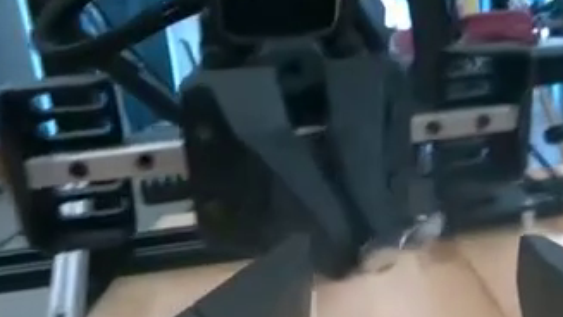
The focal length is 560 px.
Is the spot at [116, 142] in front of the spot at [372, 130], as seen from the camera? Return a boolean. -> False
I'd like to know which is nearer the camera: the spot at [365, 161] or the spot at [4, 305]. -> The spot at [365, 161]
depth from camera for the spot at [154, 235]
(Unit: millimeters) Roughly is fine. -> 613 millimetres
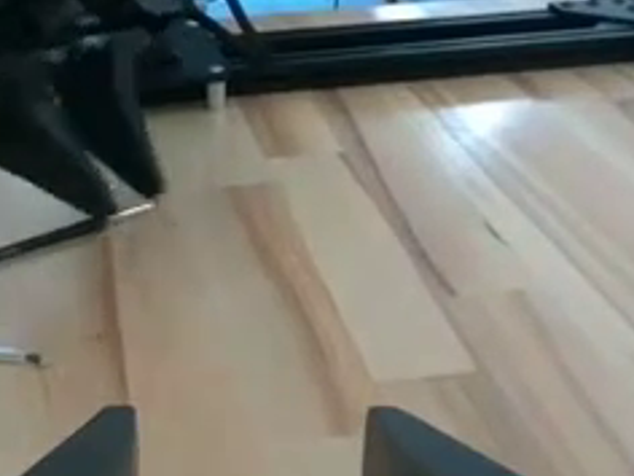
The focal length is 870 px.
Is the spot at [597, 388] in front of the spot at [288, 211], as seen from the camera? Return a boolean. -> True
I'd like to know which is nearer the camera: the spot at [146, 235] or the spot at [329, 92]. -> The spot at [146, 235]
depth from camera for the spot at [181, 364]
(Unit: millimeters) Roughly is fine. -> 337 millimetres
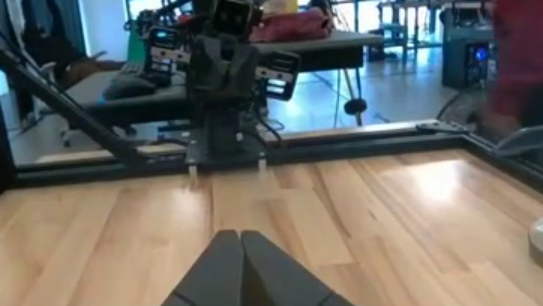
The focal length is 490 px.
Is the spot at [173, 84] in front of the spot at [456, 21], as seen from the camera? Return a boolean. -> True
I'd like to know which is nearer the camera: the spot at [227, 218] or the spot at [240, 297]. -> The spot at [240, 297]
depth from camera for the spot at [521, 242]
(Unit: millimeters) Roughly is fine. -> 511 millimetres
